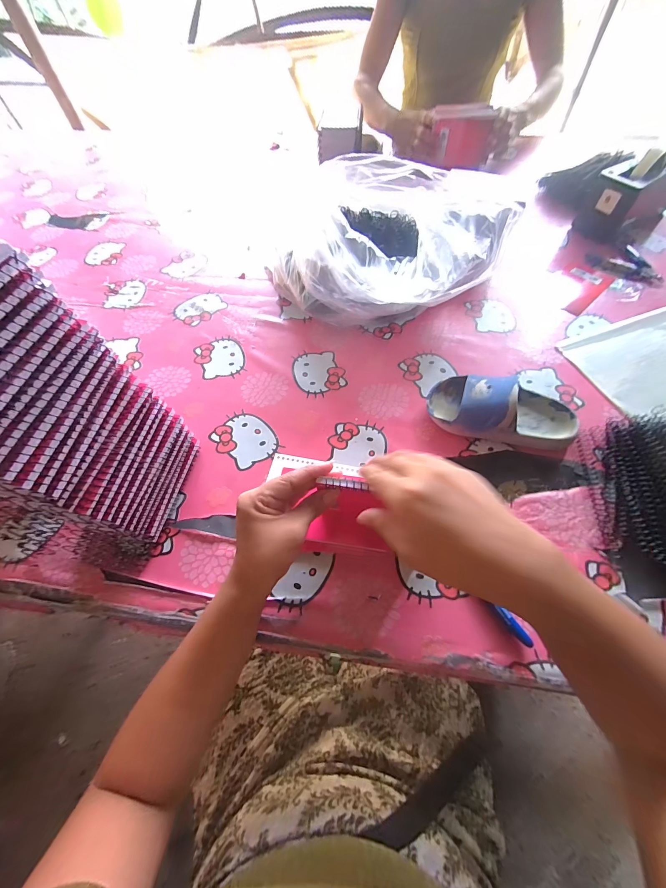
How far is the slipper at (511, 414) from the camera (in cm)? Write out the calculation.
Edges: (427, 395), (579, 428)
Physical size across the line of sight ≈ 19.2 cm
Size in pixels = √((579 - 427)² + (428 - 395)²) = 156 px
Focal length ≈ 330 px
Distance from the camera = focal length × physical size / size in pixels = 330 × 19.2 / 156 = 40.6 cm
